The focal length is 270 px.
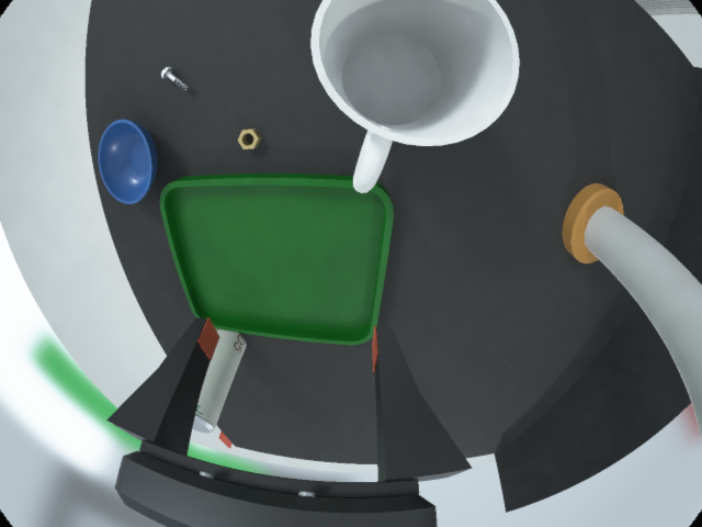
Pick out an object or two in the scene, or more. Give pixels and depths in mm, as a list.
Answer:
- bowl [127, 160]: 195 mm
- bolt [173, 78]: 153 mm
- tray [281, 253]: 248 mm
- nut [246, 143]: 193 mm
- mug [414, 70]: 158 mm
- can [218, 380]: 250 mm

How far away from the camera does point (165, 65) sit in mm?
151

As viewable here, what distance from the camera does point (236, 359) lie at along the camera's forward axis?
11.45 inches

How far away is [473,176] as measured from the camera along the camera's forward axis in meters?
0.20

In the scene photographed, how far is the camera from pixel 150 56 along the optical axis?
0.14 metres

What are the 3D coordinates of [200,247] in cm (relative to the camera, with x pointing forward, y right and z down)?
(24.9, -15.8, -1.7)

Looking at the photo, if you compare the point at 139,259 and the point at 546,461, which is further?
the point at 546,461

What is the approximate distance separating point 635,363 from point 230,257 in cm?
63.7

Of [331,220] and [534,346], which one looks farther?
[534,346]

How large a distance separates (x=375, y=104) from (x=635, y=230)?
25.3 cm

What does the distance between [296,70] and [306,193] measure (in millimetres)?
103

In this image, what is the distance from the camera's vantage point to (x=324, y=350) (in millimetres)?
326

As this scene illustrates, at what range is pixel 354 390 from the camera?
0.38 metres

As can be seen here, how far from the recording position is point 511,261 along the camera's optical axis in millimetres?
245

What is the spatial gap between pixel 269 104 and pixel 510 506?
39.55 inches

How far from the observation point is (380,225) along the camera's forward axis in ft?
0.75

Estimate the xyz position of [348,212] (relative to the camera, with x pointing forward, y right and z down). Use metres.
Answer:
(0.224, -0.002, -0.043)

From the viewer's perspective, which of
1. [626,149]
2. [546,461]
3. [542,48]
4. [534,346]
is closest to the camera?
[542,48]
